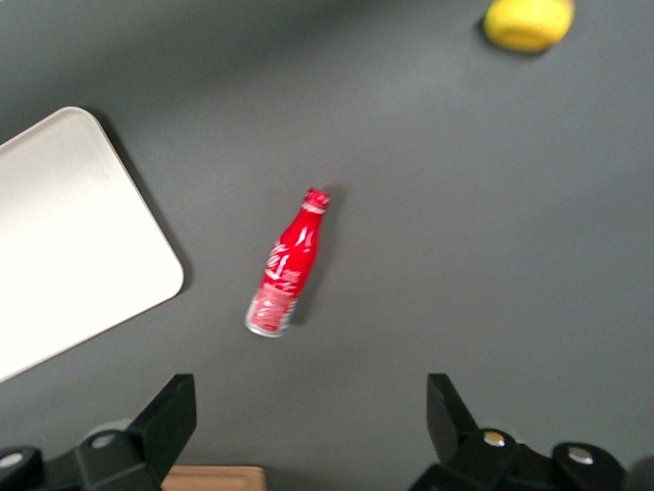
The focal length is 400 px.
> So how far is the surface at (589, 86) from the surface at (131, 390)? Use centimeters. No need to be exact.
Roughly 69 centimeters in a straight line.
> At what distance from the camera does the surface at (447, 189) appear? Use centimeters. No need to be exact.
Roughly 46 centimeters from the viewpoint.
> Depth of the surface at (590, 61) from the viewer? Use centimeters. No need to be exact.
43 centimeters, roughly.
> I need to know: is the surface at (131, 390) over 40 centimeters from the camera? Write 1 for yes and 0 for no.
1
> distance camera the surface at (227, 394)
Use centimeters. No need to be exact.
I'd say 53 centimeters.
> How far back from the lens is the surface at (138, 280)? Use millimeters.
Depth: 507 millimeters.
